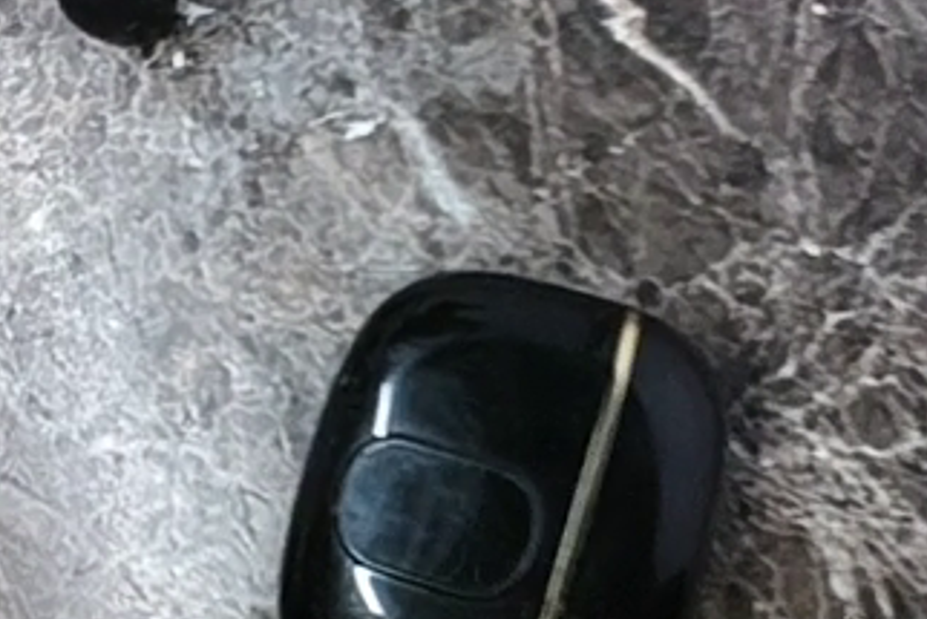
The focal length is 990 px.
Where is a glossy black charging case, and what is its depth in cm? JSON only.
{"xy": [516, 456], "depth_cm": 9.5}
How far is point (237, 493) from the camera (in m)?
0.118
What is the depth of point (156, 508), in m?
0.118
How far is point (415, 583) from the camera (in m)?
0.093
